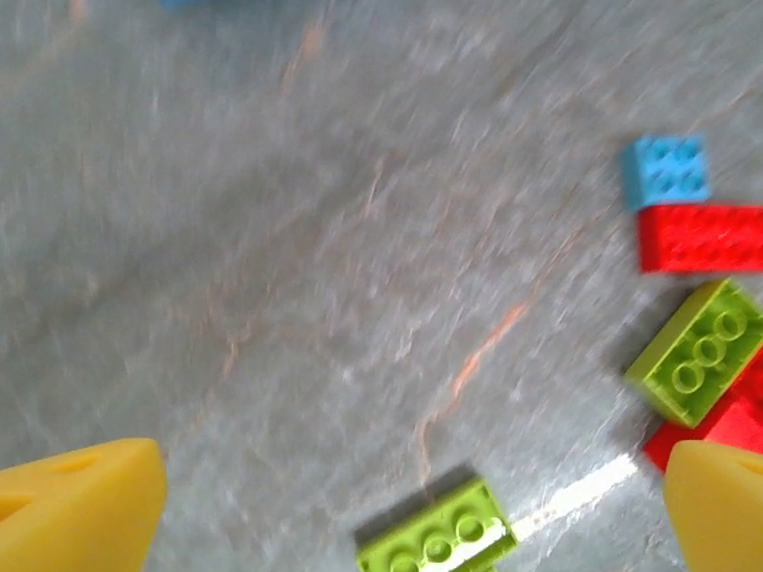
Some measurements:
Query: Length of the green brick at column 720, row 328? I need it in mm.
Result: 67 millimeters
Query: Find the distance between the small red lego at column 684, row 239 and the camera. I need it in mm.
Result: 244 millimeters
